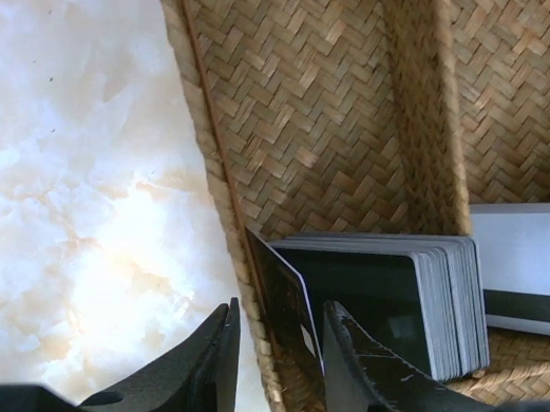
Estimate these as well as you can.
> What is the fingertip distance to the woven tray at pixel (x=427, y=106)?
9.6 cm
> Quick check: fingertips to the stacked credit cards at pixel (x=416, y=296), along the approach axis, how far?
1.2 cm
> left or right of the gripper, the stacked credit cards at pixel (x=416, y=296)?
right
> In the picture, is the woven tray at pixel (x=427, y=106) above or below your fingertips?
above
